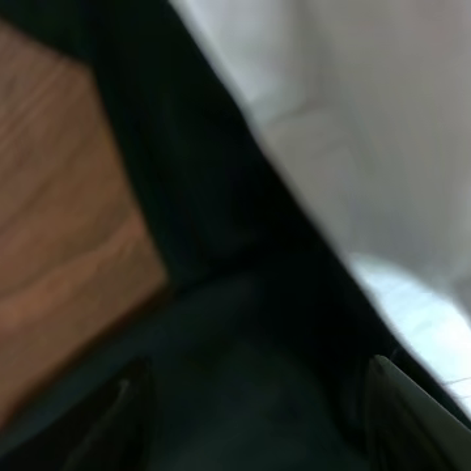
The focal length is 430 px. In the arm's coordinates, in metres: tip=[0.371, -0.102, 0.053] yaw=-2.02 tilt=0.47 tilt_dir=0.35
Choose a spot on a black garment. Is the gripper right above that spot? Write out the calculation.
Black garment: at (266, 338)
Where the gripper would land: (319, 313)
Offset right in the image ≈ -0.020 m
Offset up in the image ≈ -0.012 m
Image right, in the arm's axes = (cos(yaw), sin(yaw)) = (cos(-2.02), sin(-2.02)) = (-0.434, -0.901)
Image up, in the arm's axes = (-sin(yaw), cos(yaw)) = (0.901, -0.434)
Move = offset right · image right + offset up · image up = -0.020 · (-0.434, -0.901) + (-0.012) · (0.901, -0.434) = (-0.002, 0.023) m
Goal = tip + move = (0.371, -0.102) + (-0.002, 0.023) = (0.369, -0.079) m
Distance to move = √((-0.002)² + 0.023²) = 0.023 m
Lined up (within 0.02 m)? 0.023 ≥ 0.02, so no
